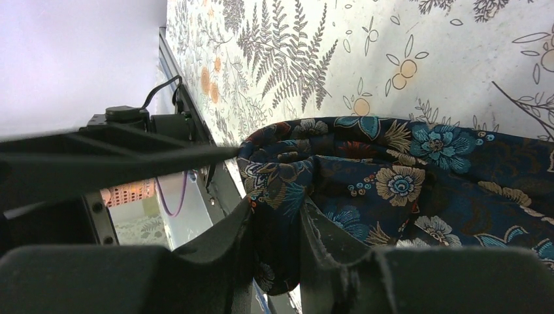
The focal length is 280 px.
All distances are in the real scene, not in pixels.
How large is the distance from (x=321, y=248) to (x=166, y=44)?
0.624 m

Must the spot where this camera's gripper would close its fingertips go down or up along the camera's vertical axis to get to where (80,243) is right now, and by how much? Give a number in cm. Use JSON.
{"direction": "down", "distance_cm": 2.6}

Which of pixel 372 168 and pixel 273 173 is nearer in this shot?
pixel 273 173

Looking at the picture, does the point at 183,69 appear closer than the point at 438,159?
No

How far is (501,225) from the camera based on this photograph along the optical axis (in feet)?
0.375

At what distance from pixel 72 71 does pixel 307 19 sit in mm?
617

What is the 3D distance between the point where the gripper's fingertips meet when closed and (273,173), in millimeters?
37

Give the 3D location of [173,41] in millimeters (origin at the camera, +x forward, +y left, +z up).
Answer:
(541, 204, 228)

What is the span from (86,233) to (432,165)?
183 millimetres

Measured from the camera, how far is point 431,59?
137mm

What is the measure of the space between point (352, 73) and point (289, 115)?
76 mm

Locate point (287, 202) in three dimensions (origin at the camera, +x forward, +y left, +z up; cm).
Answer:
(11.3, -0.3, -1.7)

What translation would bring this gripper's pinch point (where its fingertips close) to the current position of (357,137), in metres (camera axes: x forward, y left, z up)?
(0.010, -0.044, 0.031)

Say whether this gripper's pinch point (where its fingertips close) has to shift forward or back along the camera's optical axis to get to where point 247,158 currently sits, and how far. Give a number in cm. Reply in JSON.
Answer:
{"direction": "back", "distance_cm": 2.2}

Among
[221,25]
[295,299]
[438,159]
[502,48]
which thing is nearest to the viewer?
[502,48]

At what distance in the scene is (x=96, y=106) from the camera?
2.230 ft

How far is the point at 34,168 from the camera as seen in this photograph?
92 mm

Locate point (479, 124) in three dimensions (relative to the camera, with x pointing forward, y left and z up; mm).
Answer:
(123, -88, 16)

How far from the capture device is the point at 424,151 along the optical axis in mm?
142

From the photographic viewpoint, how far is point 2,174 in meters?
0.089

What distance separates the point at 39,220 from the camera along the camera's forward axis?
0.132m

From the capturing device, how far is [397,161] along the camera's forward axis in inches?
5.92

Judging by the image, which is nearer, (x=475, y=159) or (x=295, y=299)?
(x=475, y=159)

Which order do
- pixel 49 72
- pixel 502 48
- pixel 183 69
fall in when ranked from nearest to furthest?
1. pixel 502 48
2. pixel 183 69
3. pixel 49 72

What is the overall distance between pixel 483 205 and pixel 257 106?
8.44 inches

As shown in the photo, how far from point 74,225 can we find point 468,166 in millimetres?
198

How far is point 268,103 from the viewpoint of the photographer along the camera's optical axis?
0.269 metres
